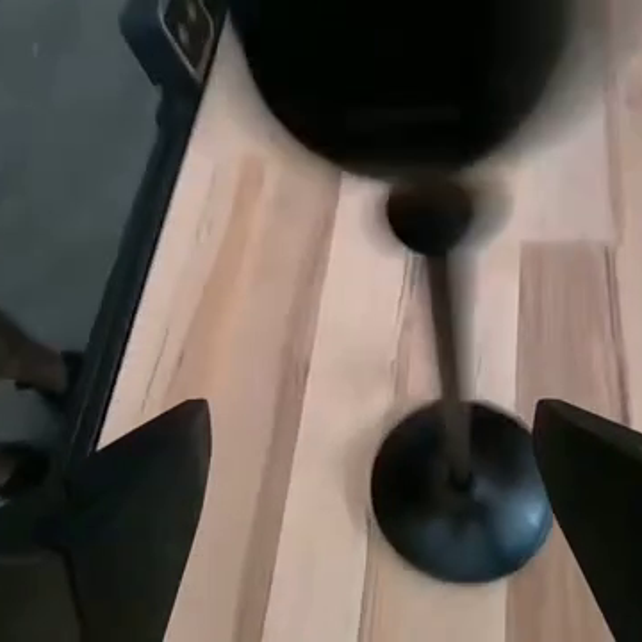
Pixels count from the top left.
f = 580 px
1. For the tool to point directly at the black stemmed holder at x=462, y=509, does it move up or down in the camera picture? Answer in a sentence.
Judging by the wrist camera, the tool tip reaches alignment with the black stemmed holder at x=462, y=509 by moving down.
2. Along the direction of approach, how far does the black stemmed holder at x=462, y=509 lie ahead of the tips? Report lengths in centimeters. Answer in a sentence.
Along where the gripper points, the separation between its tips and the black stemmed holder at x=462, y=509 is 8.4 cm.
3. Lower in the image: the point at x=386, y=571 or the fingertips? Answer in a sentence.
The point at x=386, y=571 is lower in the image.
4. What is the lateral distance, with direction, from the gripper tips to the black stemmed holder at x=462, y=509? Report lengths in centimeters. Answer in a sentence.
The left-right offset of the black stemmed holder at x=462, y=509 with respect to the end effector is 3.9 cm right.
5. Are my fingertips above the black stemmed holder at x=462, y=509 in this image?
Yes.
